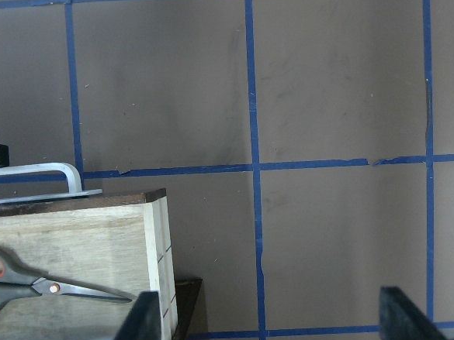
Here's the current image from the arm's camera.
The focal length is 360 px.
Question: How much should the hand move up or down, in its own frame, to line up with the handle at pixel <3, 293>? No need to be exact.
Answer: Go 10 centimetres down.

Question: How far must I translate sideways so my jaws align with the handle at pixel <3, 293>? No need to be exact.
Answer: Just about 26 centimetres to the left.

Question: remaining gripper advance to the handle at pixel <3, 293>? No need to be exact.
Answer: Close to 20 centimetres.

